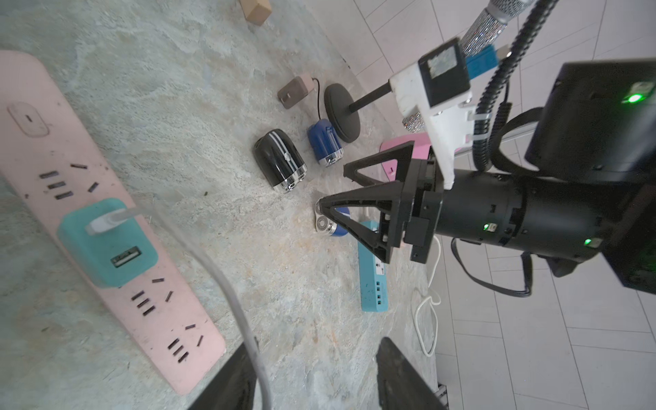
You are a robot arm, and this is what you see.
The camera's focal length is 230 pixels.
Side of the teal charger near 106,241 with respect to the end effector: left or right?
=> left
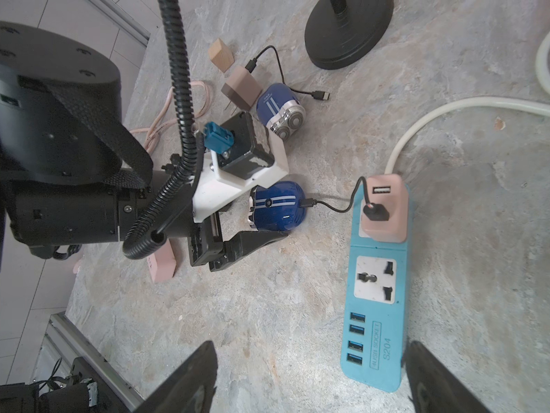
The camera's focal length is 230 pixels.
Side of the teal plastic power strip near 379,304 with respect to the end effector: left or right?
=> right
